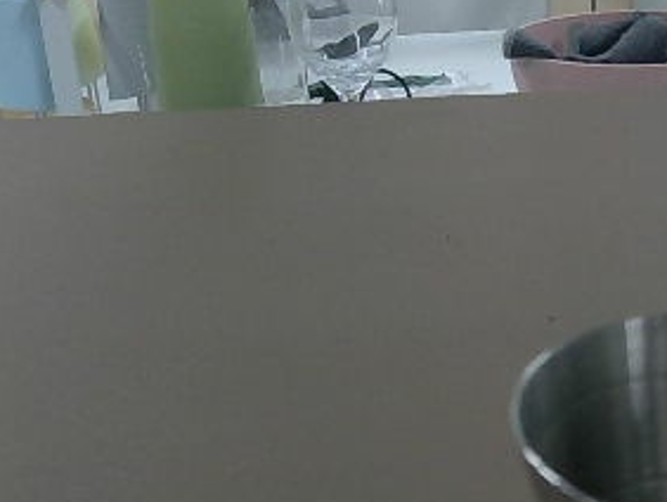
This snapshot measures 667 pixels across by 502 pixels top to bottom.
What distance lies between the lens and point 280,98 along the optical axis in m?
0.80

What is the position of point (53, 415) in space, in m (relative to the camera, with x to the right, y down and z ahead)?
(-0.090, 0.054, 0.374)

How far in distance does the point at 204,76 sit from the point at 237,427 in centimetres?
43.5

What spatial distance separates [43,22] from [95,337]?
0.44 m

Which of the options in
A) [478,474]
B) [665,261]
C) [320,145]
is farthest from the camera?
[320,145]

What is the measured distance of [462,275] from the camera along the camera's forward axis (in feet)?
1.46

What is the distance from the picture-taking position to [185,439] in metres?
0.35

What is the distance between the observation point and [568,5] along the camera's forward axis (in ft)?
4.11

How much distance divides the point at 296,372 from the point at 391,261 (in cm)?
9.6

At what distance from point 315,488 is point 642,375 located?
0.19 metres

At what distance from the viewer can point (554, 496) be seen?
11.7 cm

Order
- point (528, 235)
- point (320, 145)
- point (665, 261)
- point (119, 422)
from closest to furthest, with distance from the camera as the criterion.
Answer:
1. point (119, 422)
2. point (665, 261)
3. point (528, 235)
4. point (320, 145)

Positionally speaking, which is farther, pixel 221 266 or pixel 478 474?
pixel 221 266

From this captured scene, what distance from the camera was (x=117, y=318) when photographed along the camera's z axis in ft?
1.44

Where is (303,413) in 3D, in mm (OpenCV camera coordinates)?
(-9, 52, 358)

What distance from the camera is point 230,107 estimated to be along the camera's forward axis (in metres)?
0.70

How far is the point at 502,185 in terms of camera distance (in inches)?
21.12

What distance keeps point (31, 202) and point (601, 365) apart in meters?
0.47

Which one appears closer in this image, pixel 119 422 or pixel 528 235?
pixel 119 422

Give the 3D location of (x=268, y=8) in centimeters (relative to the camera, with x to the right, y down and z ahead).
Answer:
(-4.9, -18.7, 87.0)

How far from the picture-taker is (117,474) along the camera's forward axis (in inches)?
13.26

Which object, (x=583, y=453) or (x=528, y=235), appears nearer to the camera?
(x=583, y=453)
